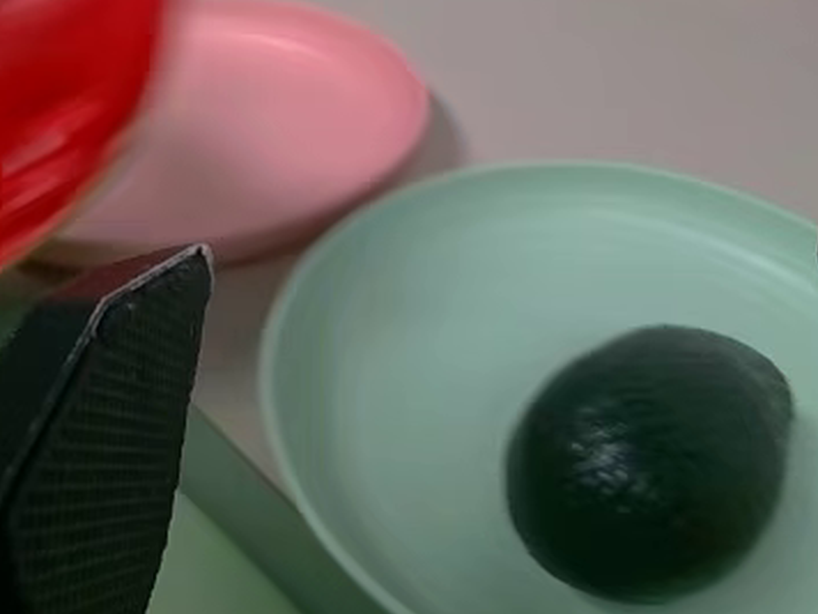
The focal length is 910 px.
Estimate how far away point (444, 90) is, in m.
0.40
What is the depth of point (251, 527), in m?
0.21
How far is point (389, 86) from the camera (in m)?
0.38
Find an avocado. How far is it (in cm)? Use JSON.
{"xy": [651, 458], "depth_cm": 18.7}
